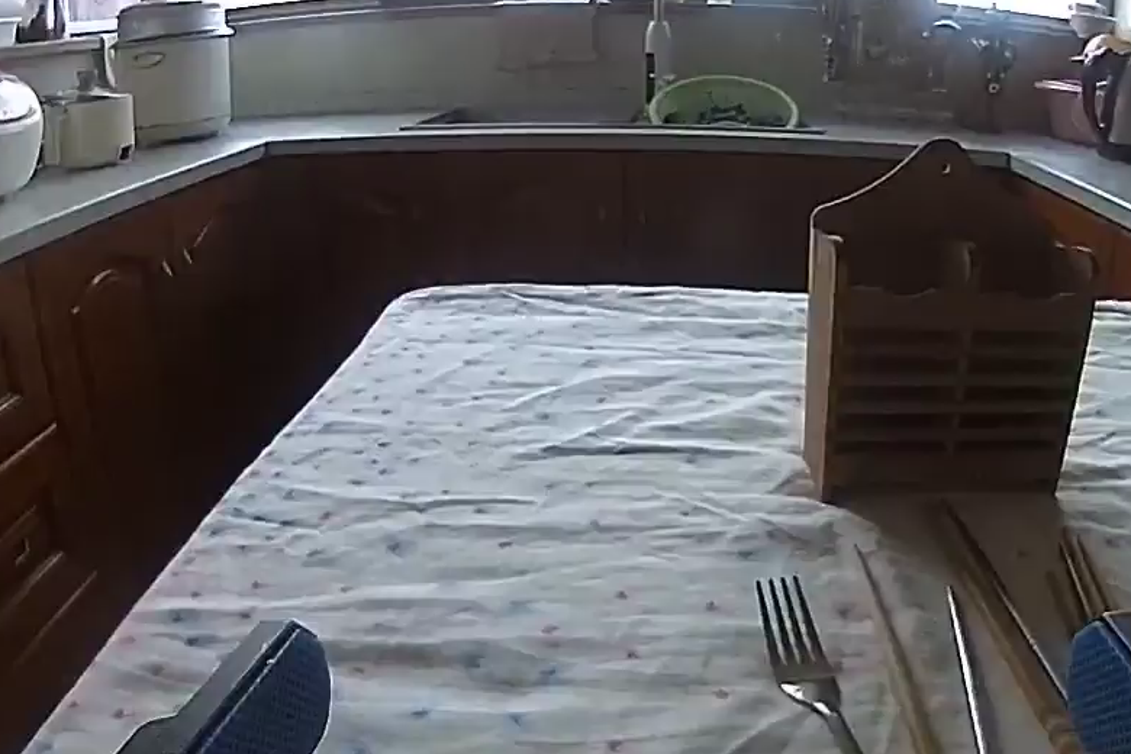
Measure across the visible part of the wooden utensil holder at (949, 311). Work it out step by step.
Actual size ≈ 18.8 cm
Opposite edges: (944, 490), (956, 144)
Size in pixels = √((956 − 944)² + (490 − 144)²) = 346 px
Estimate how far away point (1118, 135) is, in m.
1.566
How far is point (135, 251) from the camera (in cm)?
114.0
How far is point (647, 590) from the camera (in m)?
0.380
